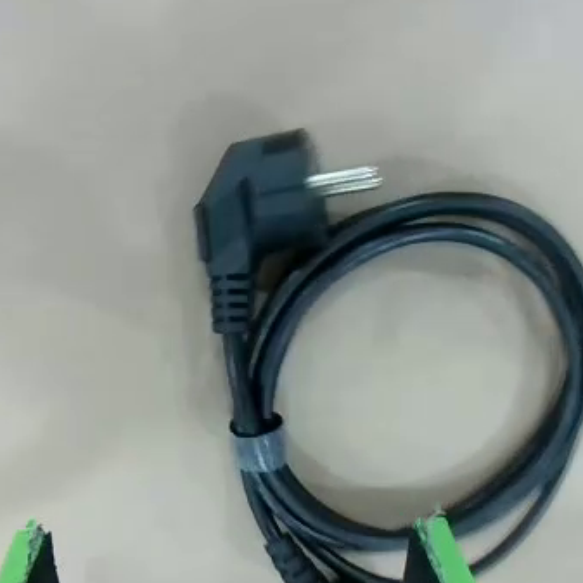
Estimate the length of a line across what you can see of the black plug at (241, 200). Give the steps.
Physical span ≈ 3.3 cm
Edges: (213, 174), (292, 247)
Span in pixels = √((292 - 213)² + (247 - 174)²) = 108 px
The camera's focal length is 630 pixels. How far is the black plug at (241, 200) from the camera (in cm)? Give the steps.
Depth = focal length × physical span / span in pixels = 630 × 3.3 / 108 = 19.2 cm
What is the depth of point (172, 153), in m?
0.195
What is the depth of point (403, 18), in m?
0.189
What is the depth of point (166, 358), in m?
0.212
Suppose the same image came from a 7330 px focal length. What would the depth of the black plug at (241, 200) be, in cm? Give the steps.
Depth = focal length × physical span / span in pixels = 7330 × 3.3 / 108 = 224.0 cm
